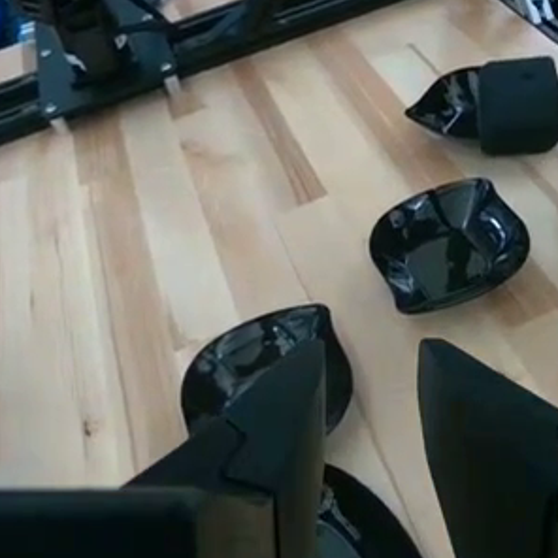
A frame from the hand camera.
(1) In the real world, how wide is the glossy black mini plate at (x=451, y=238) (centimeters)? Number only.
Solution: 8.8
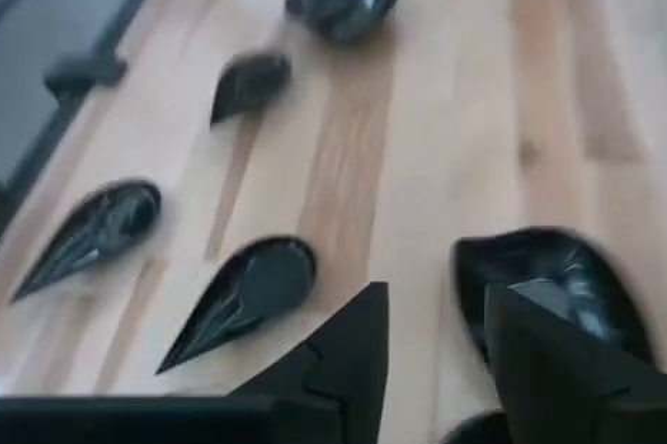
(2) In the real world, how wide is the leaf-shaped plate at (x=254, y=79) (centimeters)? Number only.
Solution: 5.5
